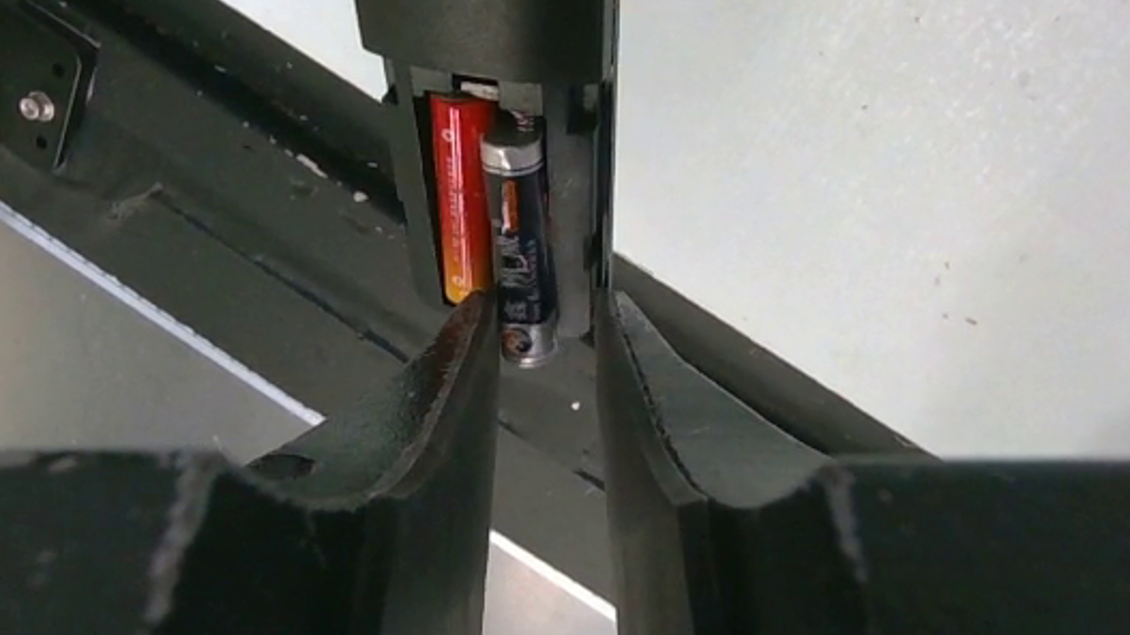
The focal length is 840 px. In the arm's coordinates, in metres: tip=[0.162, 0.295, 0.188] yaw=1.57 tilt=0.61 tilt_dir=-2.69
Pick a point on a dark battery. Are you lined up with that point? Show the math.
Dark battery: pixel (513, 237)
Spot straight below the gripper: (547, 302)
Gap right in the picture ≈ -0.003 m
Gap up in the picture ≈ 0.016 m
Picture right, in the arm's axes = (cos(yaw), sin(yaw)) = (cos(1.57), sin(1.57)) = (0.001, 1.000)
Picture up, in the arm's axes = (-sin(yaw), cos(yaw)) = (-1.000, 0.001)
Move = gap right × picture right + gap up × picture up = -0.003 × (0.001, 1.000) + 0.016 × (-1.000, 0.001) = (-0.016, -0.003) m
New position = tip + move = (0.162, 0.295) + (-0.016, -0.003) = (0.146, 0.292) m
Distance to move = √((-0.016)² + (-0.003)²) = 0.016 m
Lined up (within 0.02 m)? 0.016 < 0.02, so yes
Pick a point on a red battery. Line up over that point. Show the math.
Red battery: pixel (457, 202)
Spot straight below the gripper: (547, 302)
Gap right in the picture ≈ -0.012 m
Gap up in the picture ≈ 0.021 m
Picture right, in the arm's axes = (cos(yaw), sin(yaw)) = (cos(1.57), sin(1.57)) = (0.001, 1.000)
Picture up, in the arm's axes = (-sin(yaw), cos(yaw)) = (-1.000, 0.001)
Move = gap right × picture right + gap up × picture up = -0.012 × (0.001, 1.000) + 0.021 × (-1.000, 0.001) = (-0.021, -0.012) m
New position = tip + move = (0.162, 0.295) + (-0.021, -0.012) = (0.141, 0.283) m
Distance to move = √((-0.021)² + (-0.012)²) = 0.024 m
Lined up to begin with (within 0.02 m)? 0.024 ≥ 0.02, so no
